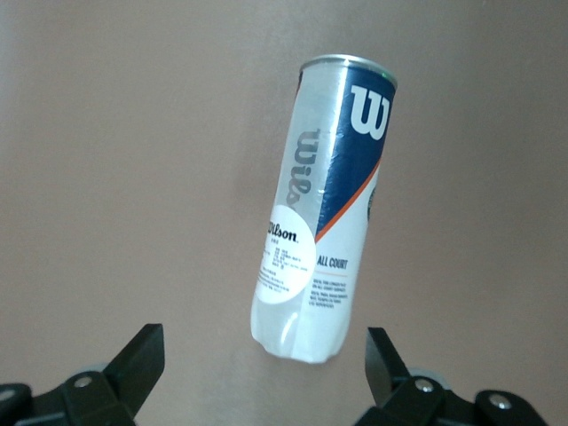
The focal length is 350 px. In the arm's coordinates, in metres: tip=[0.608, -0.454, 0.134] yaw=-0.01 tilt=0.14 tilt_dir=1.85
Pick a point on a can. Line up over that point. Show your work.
Can: pixel (300, 312)
Going straight down, the gripper lands at: (276, 312)
Offset right in the picture ≈ 0.016 m
Offset up in the picture ≈ 0.000 m
Picture right, in the arm's axes = (cos(yaw), sin(yaw)) = (cos(-0.01), sin(-0.01)) = (1.000, -0.010)
Picture up, in the arm's axes = (-sin(yaw), cos(yaw)) = (0.010, 1.000)
Move = offset right × picture right + offset up × picture up = 0.016 × (1.000, -0.010) + 0.000 × (0.010, 1.000) = (0.016, 0.000) m
New position = tip + move = (0.608, -0.454) + (0.016, 0.000) = (0.624, -0.454) m
Distance to move = √(0.016² + 0.000²) = 0.016 m
Lined up before moving (within 0.02 m)? 0.016 < 0.02, so yes
